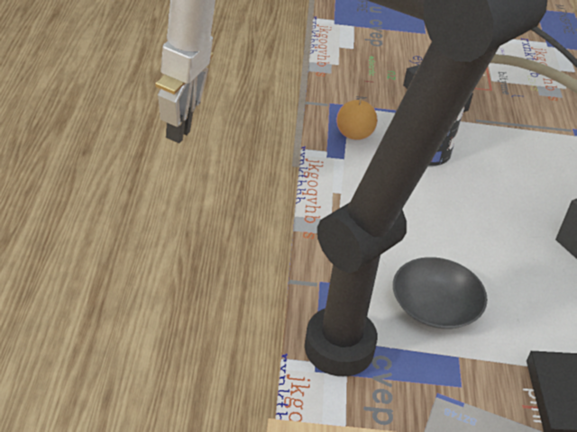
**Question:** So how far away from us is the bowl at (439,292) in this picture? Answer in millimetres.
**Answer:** approx. 1032 mm

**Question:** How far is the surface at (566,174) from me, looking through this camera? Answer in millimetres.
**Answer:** approx. 1235 mm

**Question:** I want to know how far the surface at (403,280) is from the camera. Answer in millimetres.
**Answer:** approx. 1028 mm

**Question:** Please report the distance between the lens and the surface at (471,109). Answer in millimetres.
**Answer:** approx. 1340 mm

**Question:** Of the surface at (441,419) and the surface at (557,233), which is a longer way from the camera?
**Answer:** the surface at (557,233)

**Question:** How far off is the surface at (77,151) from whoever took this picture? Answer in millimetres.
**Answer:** approx. 2370 mm

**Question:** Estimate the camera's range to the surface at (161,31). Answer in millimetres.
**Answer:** approx. 2883 mm

